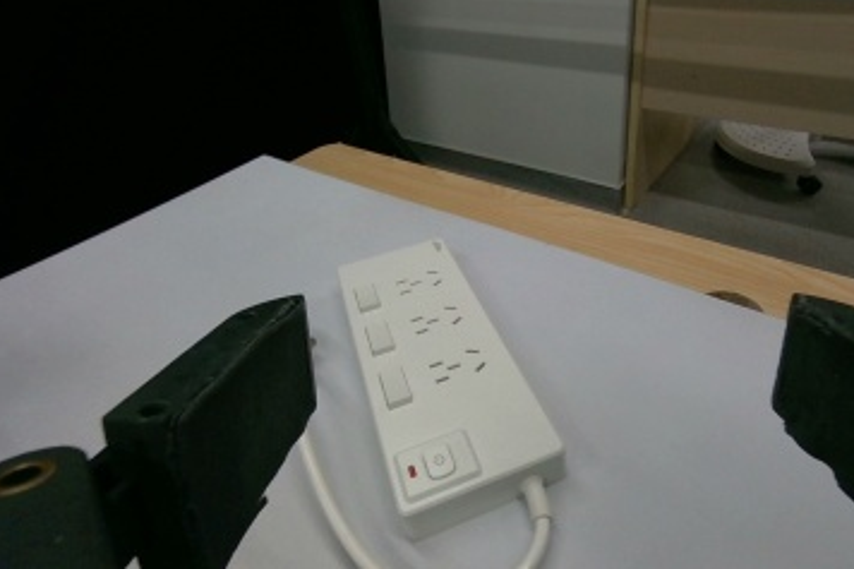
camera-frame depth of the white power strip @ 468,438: 26.6 cm
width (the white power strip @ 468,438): 8.4 cm
